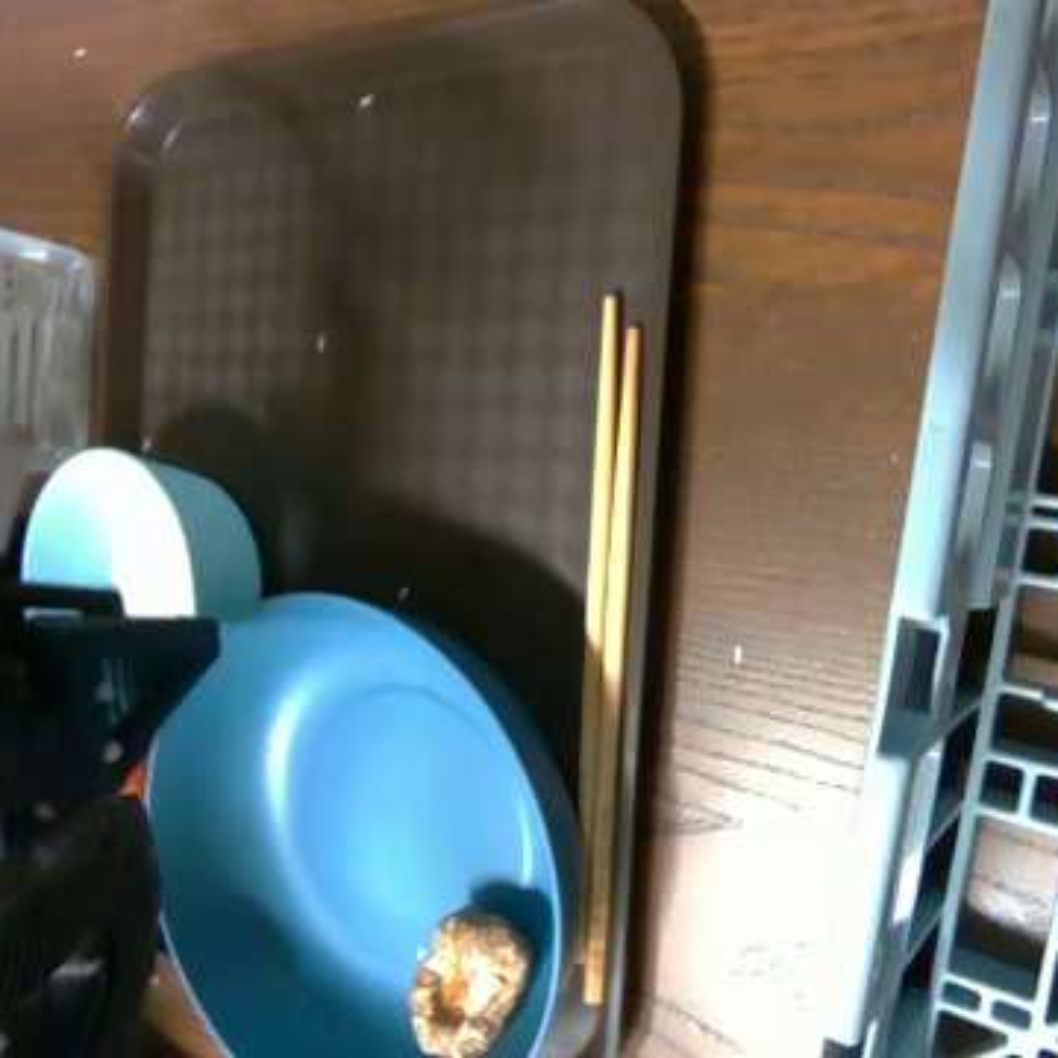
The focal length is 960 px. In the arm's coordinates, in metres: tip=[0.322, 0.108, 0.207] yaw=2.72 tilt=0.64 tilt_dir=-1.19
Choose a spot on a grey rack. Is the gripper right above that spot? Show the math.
Grey rack: at (1018, 321)
Where the gripper would land: (891, 689)
Error right in the picture ≈ 0.021 m
Error up in the picture ≈ 0.082 m
Picture right, in the arm's axes = (cos(yaw), sin(yaw)) = (cos(2.72), sin(2.72)) = (-0.912, 0.409)
Picture up, in the arm's axes = (-sin(yaw), cos(yaw)) = (-0.409, -0.912)
Move = error right * picture right + error up * picture up = 0.021 * (-0.912, 0.409) + 0.082 * (-0.409, -0.912) = (-0.053, -0.066) m
Target = tip + move = (0.322, 0.108) + (-0.053, -0.066) = (0.269, 0.042) m
Length of the move = sqrt((-0.053)^2 + (-0.066)^2) = 0.085 m
Lined up (within 0.02 m)? 0.085 >= 0.02, so no
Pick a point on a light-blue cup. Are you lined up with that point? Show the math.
Light-blue cup: at (136, 527)
Where the gripper would land: (891, 689)
Error right in the picture ≈ -0.361 m
Error up in the picture ≈ 0.031 m
Picture right, in the arm's axes = (cos(yaw), sin(yaw)) = (cos(2.72), sin(2.72)) = (-0.912, 0.409)
Picture up, in the arm's axes = (-sin(yaw), cos(yaw)) = (-0.409, -0.912)
Move = error right * picture right + error up * picture up = -0.361 * (-0.912, 0.409) + 0.031 * (-0.409, -0.912) = (0.317, -0.176) m
Target = tip + move = (0.322, 0.108) + (0.317, -0.176) = (0.639, -0.068) m
Length of the move = sqrt(0.317^2 + (-0.176)^2) = 0.363 m
Lined up (within 0.02 m)? 0.363 >= 0.02, so no
